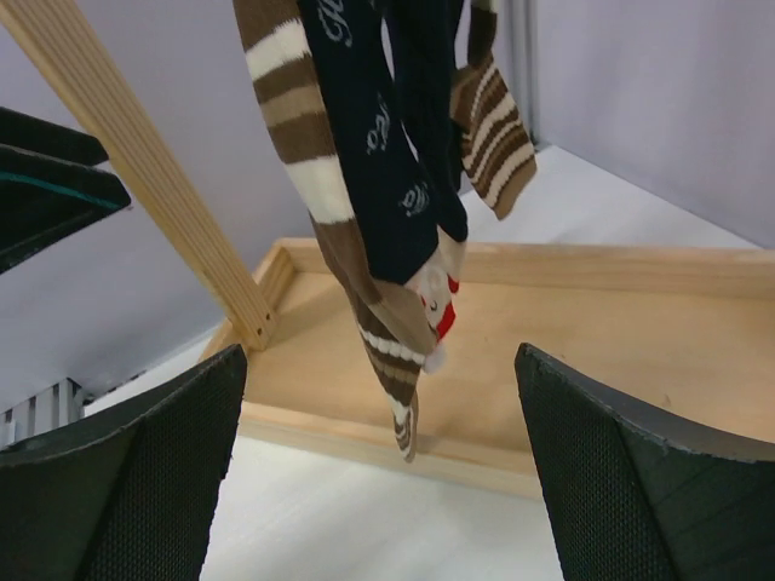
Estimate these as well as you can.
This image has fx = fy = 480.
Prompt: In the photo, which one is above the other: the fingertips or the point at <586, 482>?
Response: the fingertips

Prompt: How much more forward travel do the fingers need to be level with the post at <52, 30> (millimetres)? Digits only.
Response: 250

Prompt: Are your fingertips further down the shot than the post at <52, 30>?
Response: yes

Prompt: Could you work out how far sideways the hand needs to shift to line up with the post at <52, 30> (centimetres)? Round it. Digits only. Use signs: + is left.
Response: 21

